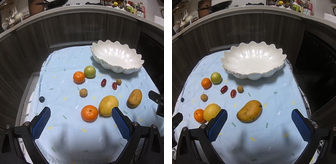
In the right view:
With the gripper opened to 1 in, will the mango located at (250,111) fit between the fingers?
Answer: No.
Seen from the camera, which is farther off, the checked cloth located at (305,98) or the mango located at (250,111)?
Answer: The checked cloth.
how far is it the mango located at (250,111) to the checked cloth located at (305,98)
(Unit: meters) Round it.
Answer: 0.21 m.
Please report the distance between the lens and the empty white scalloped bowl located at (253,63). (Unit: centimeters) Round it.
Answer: 36 cm.
